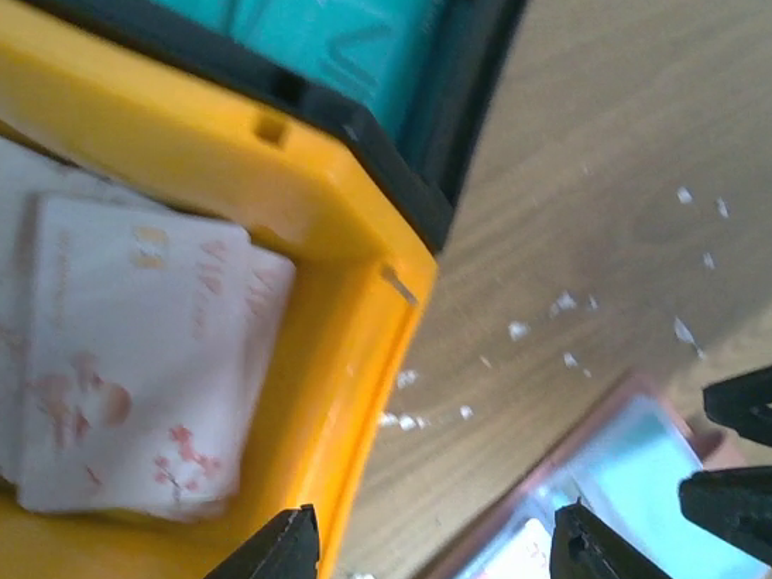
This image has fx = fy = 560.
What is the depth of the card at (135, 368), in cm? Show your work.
Actual span ≈ 8.6 cm
Edges: (126, 508), (146, 212)
Span in the image = sqrt((146 - 126)^2 + (508 - 212)^2) = 297 px
Depth = focal length * actual span / span in the image = 560 * 8.6 / 297 = 16.2 cm
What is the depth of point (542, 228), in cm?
22.6
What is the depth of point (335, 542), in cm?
16.0
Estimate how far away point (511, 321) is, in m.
0.22
